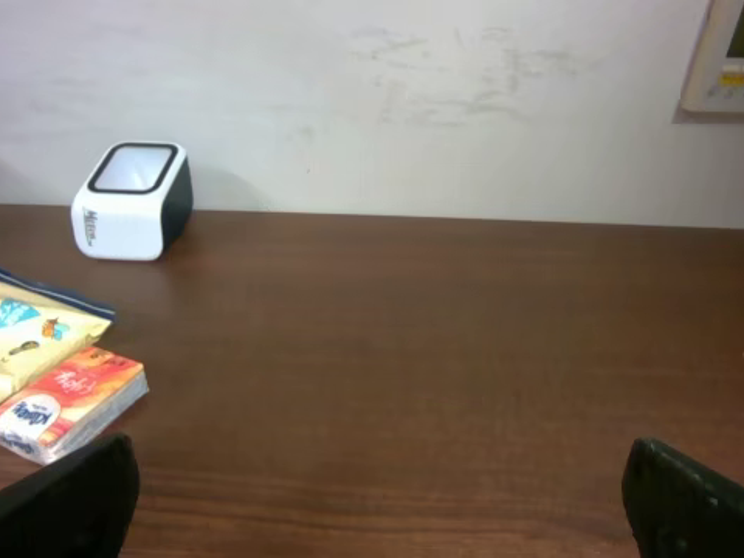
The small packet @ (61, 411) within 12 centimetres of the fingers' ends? no
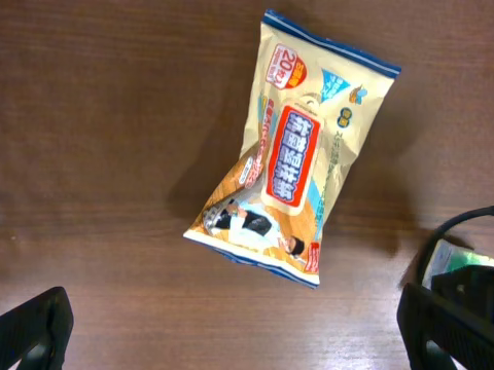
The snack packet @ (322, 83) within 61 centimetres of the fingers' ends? yes
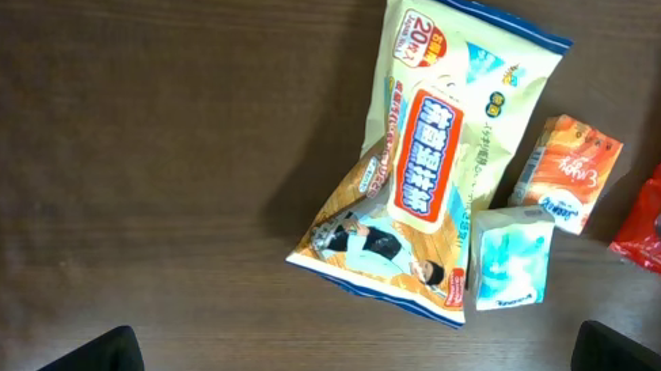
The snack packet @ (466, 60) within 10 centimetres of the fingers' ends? no
